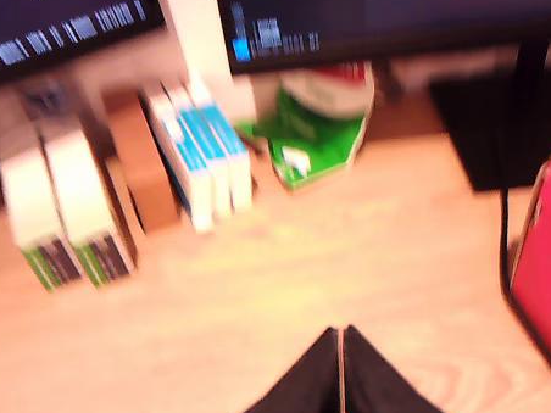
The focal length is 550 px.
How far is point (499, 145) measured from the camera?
19.09 inches

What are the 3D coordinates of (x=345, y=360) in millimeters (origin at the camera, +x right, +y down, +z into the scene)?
(14, 32, 111)

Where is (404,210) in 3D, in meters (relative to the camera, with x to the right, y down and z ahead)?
(0.107, 0.003, 0.453)

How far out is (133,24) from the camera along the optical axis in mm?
463

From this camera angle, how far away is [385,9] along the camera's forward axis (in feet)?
1.27

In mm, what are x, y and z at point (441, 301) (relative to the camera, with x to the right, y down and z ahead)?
(117, 67, 379)

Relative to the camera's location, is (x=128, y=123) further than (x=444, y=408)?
Yes

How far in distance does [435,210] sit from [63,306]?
0.979 ft

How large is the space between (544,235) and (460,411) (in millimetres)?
116

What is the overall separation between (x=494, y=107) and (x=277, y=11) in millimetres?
258

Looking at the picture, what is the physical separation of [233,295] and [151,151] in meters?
0.14

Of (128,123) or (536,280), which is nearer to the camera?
(536,280)

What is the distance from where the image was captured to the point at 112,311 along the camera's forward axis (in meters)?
0.42

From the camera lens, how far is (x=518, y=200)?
439 millimetres

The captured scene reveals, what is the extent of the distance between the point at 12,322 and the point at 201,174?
0.17 m

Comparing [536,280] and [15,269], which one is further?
[15,269]

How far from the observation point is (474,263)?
0.40 m

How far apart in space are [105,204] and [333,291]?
18.4 centimetres

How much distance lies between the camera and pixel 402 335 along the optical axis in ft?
1.19

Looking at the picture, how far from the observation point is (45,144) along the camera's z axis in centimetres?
50.3

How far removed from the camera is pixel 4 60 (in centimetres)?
42.0
